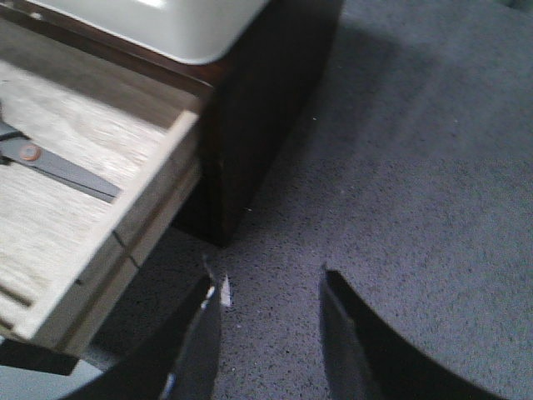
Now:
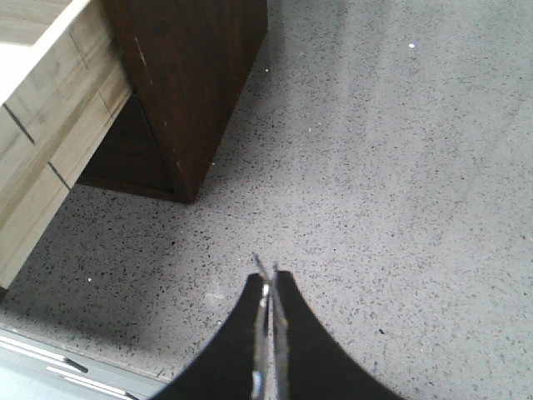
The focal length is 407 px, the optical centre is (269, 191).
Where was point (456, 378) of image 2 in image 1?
out of view
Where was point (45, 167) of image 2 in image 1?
[125, 260]
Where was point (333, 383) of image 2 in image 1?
on the gripper
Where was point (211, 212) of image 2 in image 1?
[240, 260]
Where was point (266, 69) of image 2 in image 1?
[314, 117]
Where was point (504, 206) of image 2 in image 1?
[500, 310]
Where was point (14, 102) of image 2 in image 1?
[120, 225]
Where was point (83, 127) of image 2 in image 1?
[160, 218]
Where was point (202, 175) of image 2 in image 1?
[239, 222]
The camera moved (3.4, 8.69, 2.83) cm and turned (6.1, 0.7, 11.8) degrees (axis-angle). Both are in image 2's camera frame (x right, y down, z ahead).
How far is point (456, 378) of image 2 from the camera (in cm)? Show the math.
In image 1: out of view, so can't triangulate
Depth by eye ≈ 25.2 cm
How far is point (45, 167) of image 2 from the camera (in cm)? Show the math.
In image 1: (125, 260)
Lens distortion: small
Without the rotation = (125, 260) rotated by (-6.1, -0.7, -11.8) degrees = (138, 335)
Shift in y = 335 − 167 = 168 px
Pixels from centre = 335 − 191 = 144 px
Depth = (focal length × move down − pixels from centre × move ahead) / shift = (407 × 8.69 − 144 × 2.83) / 168 = (3536.83 − 407.52) / 168 = 3129.31 / 168 = 18.6 cm
